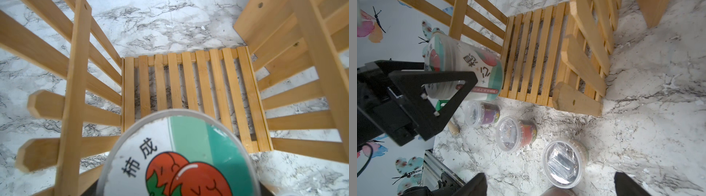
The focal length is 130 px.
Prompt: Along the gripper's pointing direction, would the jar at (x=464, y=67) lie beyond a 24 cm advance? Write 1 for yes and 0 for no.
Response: 0

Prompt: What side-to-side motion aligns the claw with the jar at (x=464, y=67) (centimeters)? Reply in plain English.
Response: Roughly 11.2 cm left.

